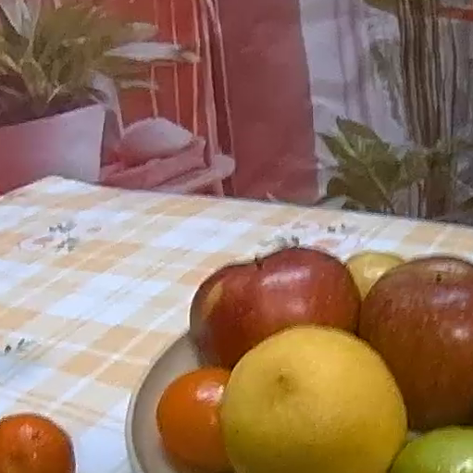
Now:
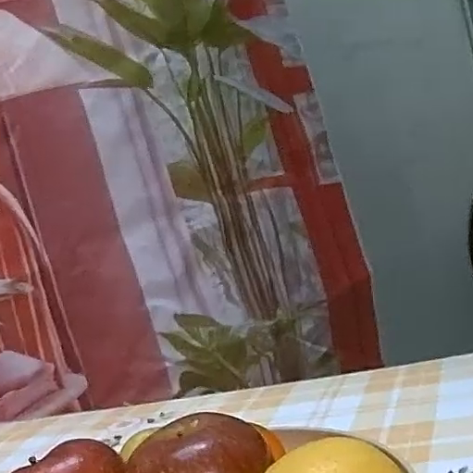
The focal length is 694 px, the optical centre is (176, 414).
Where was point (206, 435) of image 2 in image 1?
[467, 287]
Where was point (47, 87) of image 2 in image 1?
out of view
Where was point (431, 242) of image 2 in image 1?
out of view
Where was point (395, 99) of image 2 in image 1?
out of view
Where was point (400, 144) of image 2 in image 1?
out of view
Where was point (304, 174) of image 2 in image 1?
out of view
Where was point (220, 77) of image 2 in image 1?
out of view
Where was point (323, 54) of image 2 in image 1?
out of view
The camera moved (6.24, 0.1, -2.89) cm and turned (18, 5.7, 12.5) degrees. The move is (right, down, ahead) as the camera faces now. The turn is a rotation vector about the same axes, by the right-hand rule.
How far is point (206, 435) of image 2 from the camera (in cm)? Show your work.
Match in image 1: (467, 287)
Lens distortion: too large to triangulate
Estimated depth: about 26.6 cm
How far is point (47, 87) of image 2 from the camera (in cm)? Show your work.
Match in image 1: out of view, so can't triangulate
Estimated depth: about 77.9 cm
